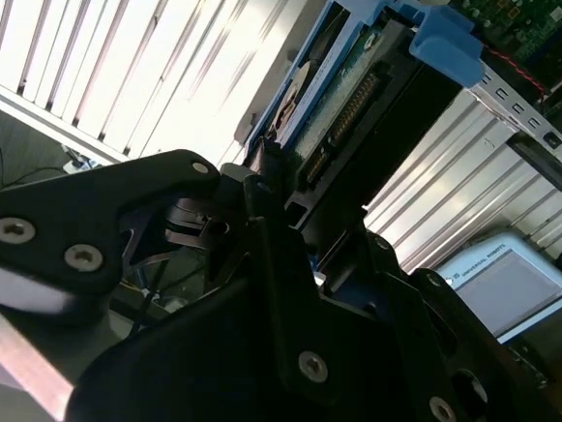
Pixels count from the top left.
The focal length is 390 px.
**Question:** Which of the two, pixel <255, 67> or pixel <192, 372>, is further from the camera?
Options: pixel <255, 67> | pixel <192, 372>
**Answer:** pixel <255, 67>

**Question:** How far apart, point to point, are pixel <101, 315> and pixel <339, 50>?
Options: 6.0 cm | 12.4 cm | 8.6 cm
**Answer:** 12.4 cm

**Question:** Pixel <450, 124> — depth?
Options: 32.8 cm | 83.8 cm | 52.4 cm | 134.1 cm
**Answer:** 52.4 cm

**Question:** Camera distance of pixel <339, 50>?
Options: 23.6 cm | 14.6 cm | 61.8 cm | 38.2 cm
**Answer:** 14.6 cm

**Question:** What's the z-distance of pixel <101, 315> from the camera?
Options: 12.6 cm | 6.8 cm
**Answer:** 6.8 cm

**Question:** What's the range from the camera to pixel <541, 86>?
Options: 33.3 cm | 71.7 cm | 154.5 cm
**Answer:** 33.3 cm

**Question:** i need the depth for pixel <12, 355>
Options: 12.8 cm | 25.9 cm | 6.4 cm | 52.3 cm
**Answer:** 6.4 cm

